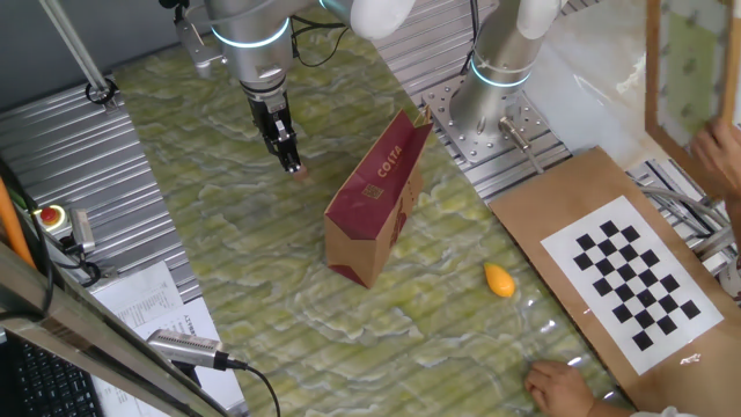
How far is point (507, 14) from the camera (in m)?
0.941
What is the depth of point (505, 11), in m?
0.940
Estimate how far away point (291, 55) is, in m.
0.751
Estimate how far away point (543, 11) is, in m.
0.907
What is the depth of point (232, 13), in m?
0.632
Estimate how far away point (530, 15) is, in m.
0.906
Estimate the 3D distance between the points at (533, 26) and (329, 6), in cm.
44.7
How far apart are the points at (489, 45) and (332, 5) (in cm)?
46.8
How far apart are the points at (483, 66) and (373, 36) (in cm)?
47.3
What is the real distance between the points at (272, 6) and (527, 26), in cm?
49.5
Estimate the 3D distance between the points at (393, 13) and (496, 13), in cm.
40.8
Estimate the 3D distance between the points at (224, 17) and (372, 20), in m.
0.179
